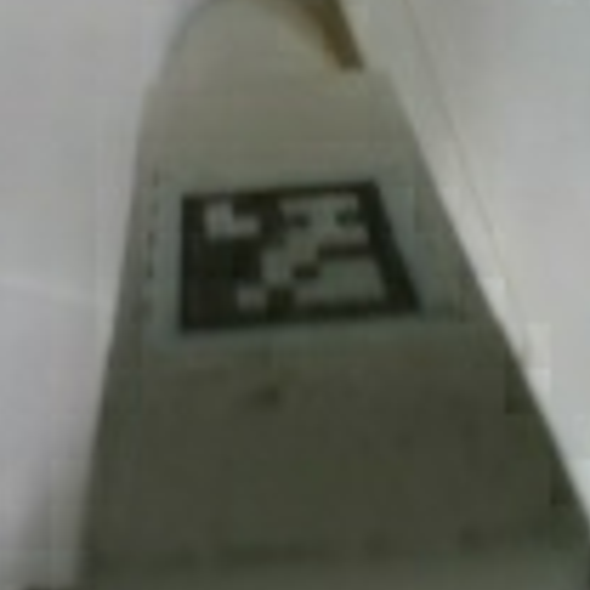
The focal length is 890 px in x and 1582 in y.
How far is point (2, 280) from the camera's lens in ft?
0.45

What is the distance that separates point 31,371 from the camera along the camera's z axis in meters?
0.14

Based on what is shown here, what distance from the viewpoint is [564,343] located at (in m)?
0.12

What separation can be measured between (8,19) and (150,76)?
0.02 m

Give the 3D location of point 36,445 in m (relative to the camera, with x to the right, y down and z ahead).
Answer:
(-0.042, 0.014, 0.144)

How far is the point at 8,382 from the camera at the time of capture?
14.1 centimetres

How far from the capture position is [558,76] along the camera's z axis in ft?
0.38

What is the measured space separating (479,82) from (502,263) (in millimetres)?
15

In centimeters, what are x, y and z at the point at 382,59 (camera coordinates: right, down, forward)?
(1.1, -1.7, 11.2)

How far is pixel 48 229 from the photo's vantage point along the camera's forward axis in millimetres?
137

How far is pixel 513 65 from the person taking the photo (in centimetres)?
11.5

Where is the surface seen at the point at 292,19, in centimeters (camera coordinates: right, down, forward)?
(0.0, -2.2, 12.4)

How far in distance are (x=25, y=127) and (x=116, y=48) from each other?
1.5 centimetres

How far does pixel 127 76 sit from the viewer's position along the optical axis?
5.26 inches

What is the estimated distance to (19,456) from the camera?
144mm
